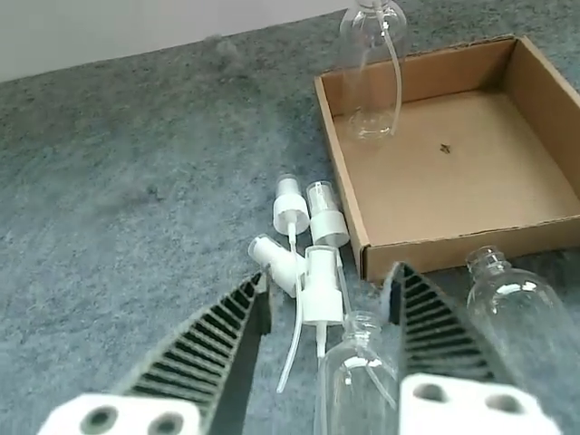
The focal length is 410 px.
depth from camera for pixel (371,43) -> 24.7 cm
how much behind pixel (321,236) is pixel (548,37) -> 10.6 cm
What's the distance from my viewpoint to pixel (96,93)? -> 38.4 cm
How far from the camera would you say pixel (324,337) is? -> 22.0 cm
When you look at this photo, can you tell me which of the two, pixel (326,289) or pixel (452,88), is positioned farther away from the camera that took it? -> pixel (452,88)
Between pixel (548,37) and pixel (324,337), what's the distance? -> 32.4 cm
